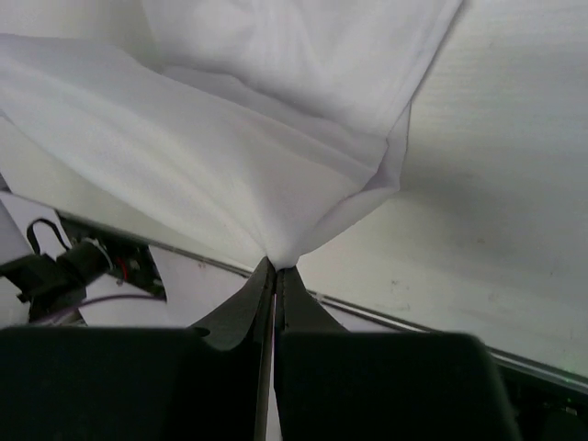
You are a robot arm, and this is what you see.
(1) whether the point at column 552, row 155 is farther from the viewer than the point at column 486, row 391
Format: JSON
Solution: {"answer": true}
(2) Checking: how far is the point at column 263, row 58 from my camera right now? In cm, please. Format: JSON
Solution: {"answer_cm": 27.1}
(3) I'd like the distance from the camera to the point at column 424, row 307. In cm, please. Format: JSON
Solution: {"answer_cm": 32.0}
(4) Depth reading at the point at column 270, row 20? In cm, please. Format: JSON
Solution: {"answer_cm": 25.3}
